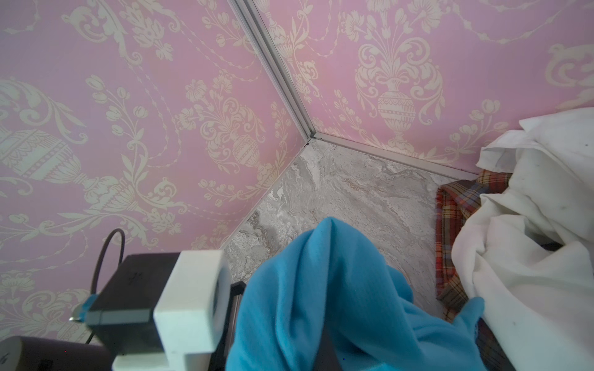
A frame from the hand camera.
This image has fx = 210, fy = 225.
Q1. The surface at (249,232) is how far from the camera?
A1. 57.7 cm.

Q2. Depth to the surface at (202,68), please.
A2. 48.1 cm.

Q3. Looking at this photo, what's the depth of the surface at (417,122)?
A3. 42.0 cm.

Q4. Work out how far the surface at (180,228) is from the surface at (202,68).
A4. 38.8 cm.

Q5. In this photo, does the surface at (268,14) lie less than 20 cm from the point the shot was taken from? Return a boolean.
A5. False

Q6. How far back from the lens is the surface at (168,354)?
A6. 8.6 cm.

